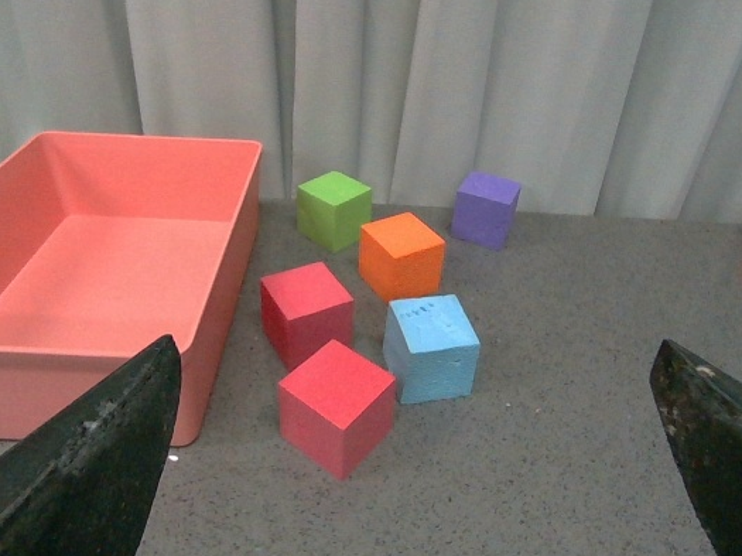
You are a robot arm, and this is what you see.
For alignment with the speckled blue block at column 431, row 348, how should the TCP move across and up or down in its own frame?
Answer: In the gripper frame, pointing the fingers straight at the speckled blue block at column 431, row 348 calls for a shift of 4.4 centimeters to the right and 20.4 centimeters down.
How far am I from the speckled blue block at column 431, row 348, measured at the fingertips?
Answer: Around 32.6 centimeters to the speckled blue block at column 431, row 348.
